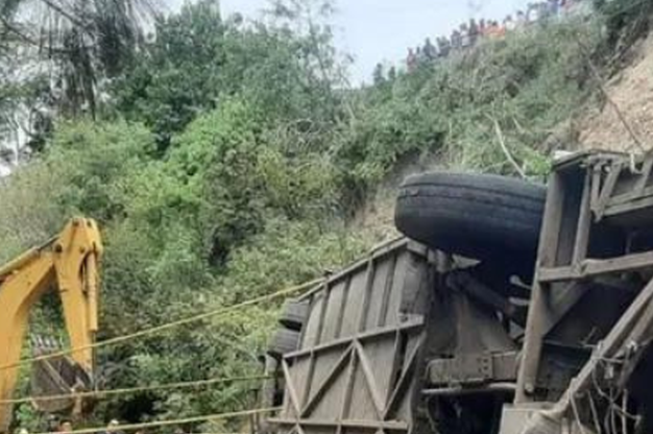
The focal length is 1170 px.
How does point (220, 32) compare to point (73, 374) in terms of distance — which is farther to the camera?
point (220, 32)

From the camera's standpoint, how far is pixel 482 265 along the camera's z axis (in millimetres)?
6628

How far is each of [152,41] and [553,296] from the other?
2.17m

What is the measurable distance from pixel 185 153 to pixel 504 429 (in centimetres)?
2310

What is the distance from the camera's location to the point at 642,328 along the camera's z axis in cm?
454

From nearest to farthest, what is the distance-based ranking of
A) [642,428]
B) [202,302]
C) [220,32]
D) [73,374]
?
[642,428], [73,374], [202,302], [220,32]

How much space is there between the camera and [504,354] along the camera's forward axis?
584cm

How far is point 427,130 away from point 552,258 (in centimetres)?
1781

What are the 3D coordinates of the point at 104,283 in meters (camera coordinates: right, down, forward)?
(-4.94, 1.49, 26.07)

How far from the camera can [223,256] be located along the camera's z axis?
85.9ft

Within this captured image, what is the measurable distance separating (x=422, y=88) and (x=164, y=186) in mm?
6866

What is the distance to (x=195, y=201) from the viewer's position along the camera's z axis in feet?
87.6

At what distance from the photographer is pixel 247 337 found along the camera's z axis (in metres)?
22.3

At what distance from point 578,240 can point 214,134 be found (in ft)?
72.5

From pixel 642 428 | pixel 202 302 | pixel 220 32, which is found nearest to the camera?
pixel 642 428

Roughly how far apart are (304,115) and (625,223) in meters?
21.6

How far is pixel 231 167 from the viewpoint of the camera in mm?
26322

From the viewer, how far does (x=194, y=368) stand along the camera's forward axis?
2276 centimetres

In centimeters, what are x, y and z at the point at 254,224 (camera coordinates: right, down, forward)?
(-160, 19, 2586)

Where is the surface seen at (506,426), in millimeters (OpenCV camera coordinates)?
(789, 918, 5055)

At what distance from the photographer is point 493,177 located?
6320mm

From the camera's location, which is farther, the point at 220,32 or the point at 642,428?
the point at 220,32
